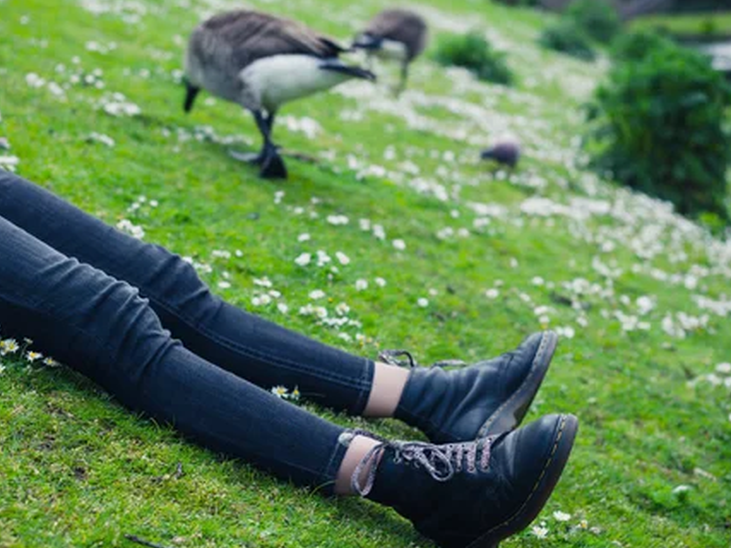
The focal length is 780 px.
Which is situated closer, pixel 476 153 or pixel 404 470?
pixel 404 470

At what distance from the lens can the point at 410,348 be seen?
226 inches

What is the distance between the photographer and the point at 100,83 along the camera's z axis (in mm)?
9001

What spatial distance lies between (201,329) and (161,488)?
0.85 metres

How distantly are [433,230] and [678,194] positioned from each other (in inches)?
260

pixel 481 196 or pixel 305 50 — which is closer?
pixel 305 50

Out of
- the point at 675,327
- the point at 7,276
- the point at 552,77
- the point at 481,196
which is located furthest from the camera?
the point at 552,77

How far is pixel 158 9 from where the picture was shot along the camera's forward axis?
1418 centimetres

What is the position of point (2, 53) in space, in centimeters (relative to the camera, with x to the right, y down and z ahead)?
(-424, -257, 896)

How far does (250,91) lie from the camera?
7.03 m

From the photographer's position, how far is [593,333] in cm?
713

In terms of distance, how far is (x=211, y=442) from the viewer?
360 centimetres

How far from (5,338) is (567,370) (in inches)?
166

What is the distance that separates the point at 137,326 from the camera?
350 centimetres

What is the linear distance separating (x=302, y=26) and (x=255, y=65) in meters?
0.57

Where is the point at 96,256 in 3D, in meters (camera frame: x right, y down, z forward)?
(-1.38, -0.09, 3.96)

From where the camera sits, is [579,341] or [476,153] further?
[476,153]

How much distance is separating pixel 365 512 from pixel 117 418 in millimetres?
1284

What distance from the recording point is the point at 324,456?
3.55m

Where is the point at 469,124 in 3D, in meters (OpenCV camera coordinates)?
(1.76, -2.52, 13.09)

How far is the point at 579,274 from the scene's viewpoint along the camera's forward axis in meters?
8.28

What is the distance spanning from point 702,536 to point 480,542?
198 cm

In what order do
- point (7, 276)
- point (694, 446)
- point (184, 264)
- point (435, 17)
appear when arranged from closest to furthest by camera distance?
point (7, 276) < point (184, 264) < point (694, 446) < point (435, 17)
